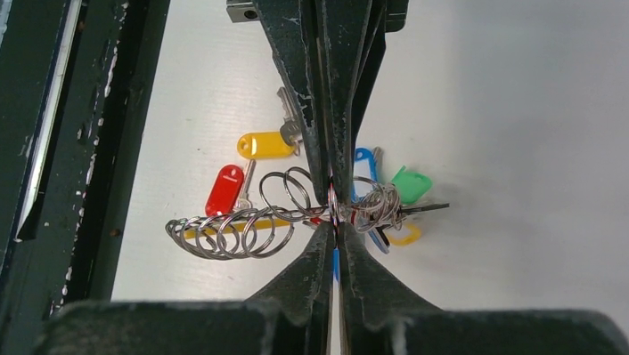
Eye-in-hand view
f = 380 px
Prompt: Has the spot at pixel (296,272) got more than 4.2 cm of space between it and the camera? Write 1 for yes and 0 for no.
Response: 1

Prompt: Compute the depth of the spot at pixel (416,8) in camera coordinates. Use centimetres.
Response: about 32.0 cm

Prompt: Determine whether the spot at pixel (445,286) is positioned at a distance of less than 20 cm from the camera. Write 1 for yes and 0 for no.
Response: 0

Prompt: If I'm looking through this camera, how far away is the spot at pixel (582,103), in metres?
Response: about 0.282 m

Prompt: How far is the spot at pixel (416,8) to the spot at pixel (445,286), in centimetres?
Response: about 22.8 cm

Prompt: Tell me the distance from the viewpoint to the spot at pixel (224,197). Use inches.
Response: about 12.5 in

